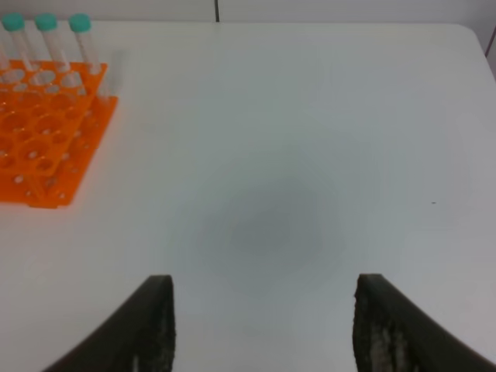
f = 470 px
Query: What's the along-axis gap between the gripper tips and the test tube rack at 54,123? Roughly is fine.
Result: Around 37 cm forward.
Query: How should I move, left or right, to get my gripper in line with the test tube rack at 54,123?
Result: Looks like left.
